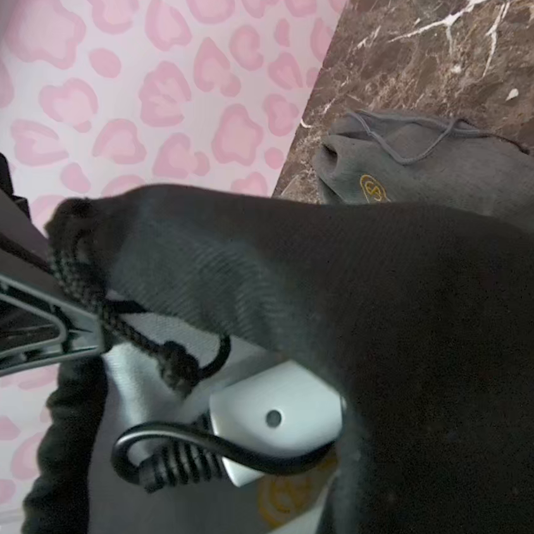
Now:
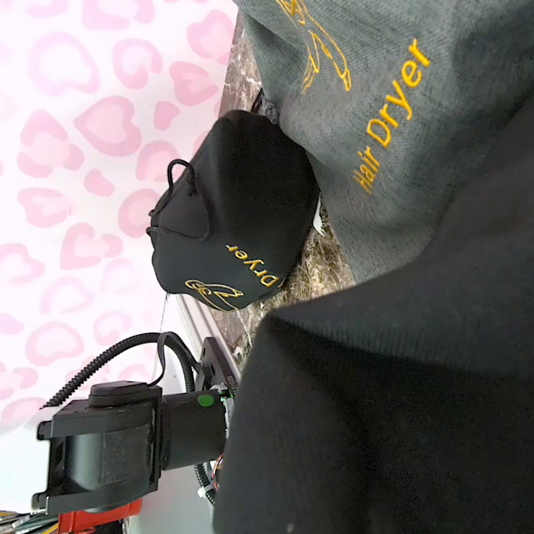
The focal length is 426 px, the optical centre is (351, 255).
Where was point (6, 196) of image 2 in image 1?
hidden
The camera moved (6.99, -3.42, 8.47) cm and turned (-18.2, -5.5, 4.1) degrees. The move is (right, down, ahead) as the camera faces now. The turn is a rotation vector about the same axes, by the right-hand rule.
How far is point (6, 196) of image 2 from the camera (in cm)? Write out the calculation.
Match in image 1: hidden, so can't triangulate
Estimated depth ≈ 52.9 cm
